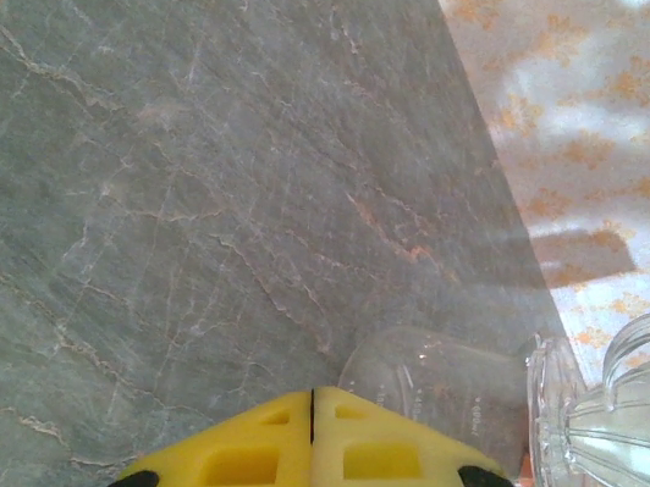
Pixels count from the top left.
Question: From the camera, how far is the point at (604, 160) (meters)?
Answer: Roughly 0.580 meters from the viewpoint.

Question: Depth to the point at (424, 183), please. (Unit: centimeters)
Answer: About 42.2 centimeters.

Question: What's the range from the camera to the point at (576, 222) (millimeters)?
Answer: 655 millimeters, roughly.

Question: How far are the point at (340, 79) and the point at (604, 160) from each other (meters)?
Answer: Close to 0.410 meters.

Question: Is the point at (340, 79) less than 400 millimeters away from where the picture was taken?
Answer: yes

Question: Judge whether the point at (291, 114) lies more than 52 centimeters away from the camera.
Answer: no

